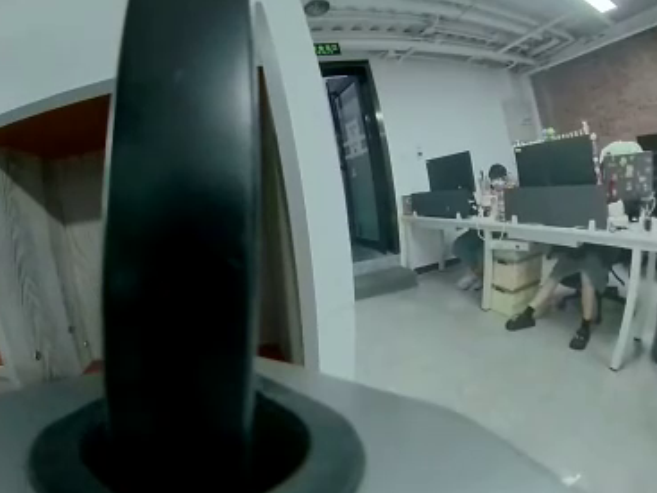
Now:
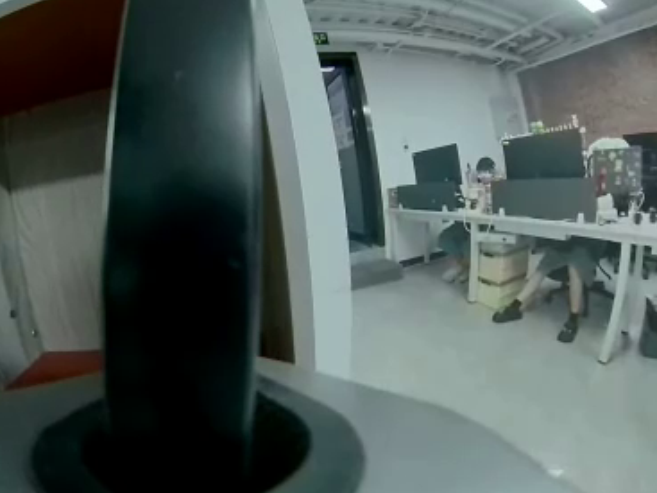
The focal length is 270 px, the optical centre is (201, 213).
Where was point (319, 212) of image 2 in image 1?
[328, 243]
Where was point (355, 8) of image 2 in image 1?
[366, 17]
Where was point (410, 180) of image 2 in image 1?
[424, 187]
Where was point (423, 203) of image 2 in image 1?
[437, 210]
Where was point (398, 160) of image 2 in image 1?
[412, 167]
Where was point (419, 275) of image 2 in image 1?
[434, 282]
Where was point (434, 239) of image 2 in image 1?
[448, 246]
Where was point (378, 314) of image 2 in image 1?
[392, 322]
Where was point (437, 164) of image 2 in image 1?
[450, 171]
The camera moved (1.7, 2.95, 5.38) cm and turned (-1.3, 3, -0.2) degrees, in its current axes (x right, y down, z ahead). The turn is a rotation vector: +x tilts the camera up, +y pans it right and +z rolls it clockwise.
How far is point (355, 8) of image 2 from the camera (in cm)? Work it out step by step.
Match in image 1: (366, 17)
Lens distortion: too large to triangulate
Depth ≈ 207.2 cm
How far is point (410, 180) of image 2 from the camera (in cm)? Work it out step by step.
Match in image 1: (424, 187)
Lens distortion: too large to triangulate
Depth ≈ 267.9 cm
